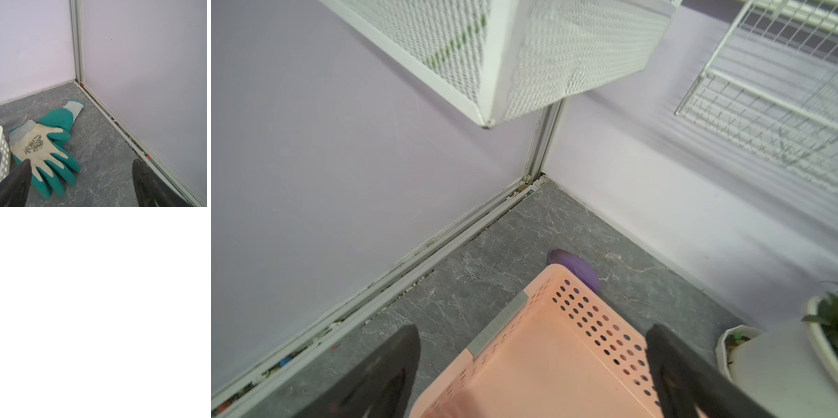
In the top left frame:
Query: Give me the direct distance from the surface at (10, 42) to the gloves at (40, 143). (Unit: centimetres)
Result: My estimate is 31.8 centimetres.
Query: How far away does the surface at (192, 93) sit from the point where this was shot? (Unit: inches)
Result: Depth: 9.3 inches.
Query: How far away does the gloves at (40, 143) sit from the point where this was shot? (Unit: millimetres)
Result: Looks like 250 millimetres.
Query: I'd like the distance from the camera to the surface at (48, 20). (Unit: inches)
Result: The depth is 14.2 inches.
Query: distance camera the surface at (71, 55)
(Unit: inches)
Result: 18.5 inches or so.
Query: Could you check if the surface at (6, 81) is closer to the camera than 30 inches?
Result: Yep.
